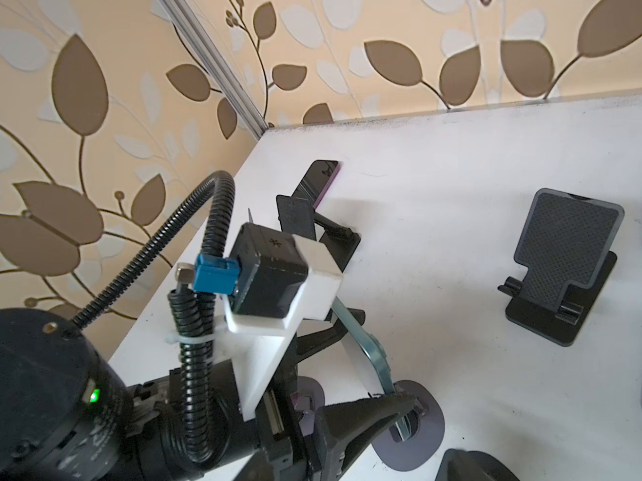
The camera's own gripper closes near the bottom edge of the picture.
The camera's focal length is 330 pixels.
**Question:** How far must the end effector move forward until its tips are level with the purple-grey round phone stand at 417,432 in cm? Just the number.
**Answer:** 18.3

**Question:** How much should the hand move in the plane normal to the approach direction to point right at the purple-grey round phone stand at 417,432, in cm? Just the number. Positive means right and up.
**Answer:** [6.3, -19.9]

